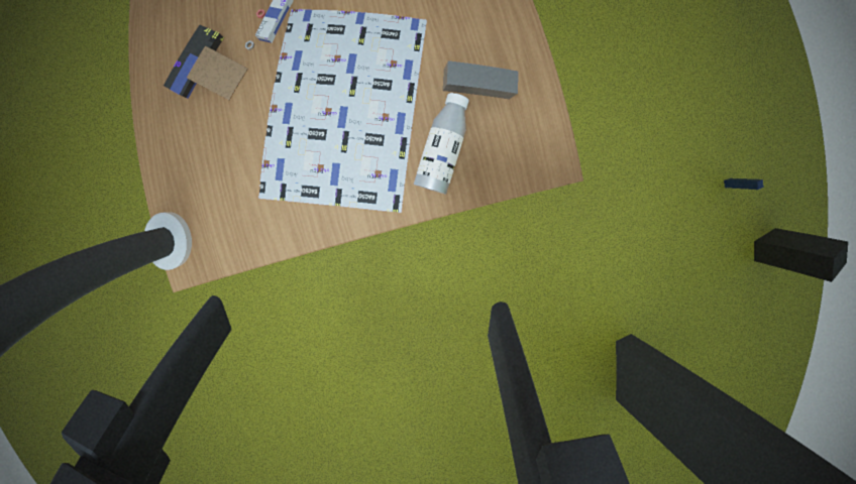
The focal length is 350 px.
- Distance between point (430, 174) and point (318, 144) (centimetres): 16.7
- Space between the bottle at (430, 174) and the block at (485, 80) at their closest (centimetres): 1.1
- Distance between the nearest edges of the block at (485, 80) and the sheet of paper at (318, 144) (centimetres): 3.5
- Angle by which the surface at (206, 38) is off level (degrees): 0
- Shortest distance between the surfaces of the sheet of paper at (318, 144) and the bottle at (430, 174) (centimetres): 1.8
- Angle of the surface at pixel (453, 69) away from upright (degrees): 89
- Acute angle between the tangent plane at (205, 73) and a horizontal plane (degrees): 15
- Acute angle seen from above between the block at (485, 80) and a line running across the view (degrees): 3
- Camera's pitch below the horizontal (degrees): 79
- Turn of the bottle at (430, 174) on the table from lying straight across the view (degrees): 73
